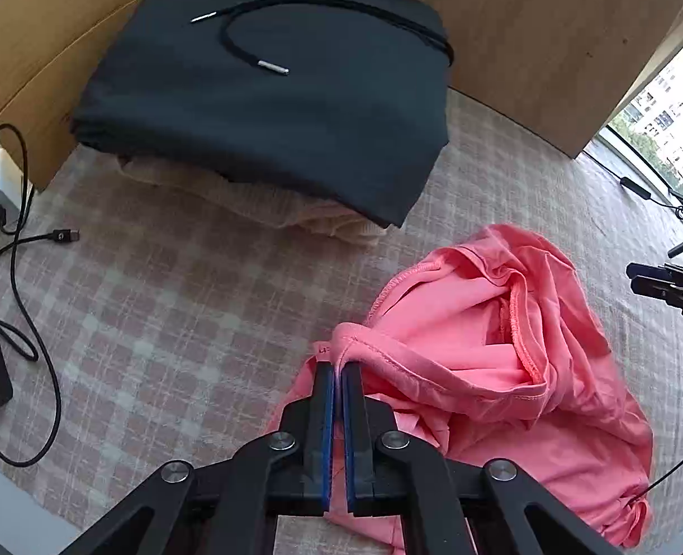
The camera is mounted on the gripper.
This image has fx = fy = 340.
[request] Which is the closer of the two, the spot at pixel (229,247) or the spot at pixel (571,69)?
[reply] the spot at pixel (229,247)
[request] How far from the camera would you say the spot at pixel (580,117) is?
[reply] ~14.6 inches
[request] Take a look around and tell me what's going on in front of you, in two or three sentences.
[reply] My gripper is closed on a crumpled pink garment lying on a checked cloth surface. Beyond it is a folded dark item with a drawstring, stacked on something beige, and black cables lie off to the left. Another dark gripper is partly in view at the right, near a window.
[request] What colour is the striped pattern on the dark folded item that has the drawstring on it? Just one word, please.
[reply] Unpatterned
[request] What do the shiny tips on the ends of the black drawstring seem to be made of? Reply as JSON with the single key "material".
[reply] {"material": "metal"}
